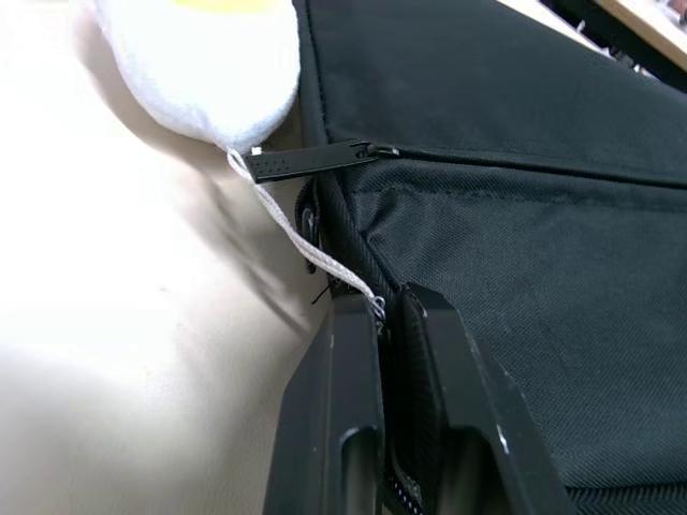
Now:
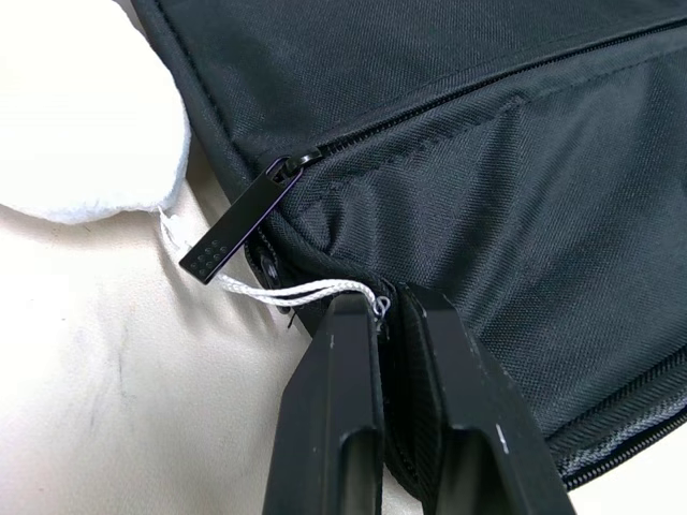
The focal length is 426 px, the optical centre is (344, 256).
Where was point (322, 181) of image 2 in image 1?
moved
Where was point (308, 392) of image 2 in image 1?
on the gripper
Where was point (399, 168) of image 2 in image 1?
moved
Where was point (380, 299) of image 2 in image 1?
moved
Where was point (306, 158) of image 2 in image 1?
moved
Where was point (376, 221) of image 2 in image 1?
moved
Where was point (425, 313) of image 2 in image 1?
on the gripper
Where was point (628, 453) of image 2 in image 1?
out of view
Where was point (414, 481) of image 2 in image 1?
on the gripper
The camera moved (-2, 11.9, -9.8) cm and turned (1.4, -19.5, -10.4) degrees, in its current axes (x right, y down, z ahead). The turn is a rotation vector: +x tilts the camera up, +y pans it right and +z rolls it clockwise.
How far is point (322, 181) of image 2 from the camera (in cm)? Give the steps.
Match in image 1: it moved, so can't triangulate
Estimated depth ≈ 10.0 cm
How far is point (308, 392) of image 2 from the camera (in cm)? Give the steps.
Match in image 1: it moves with the camera, so can't triangulate
Estimated depth ≈ 6.3 cm
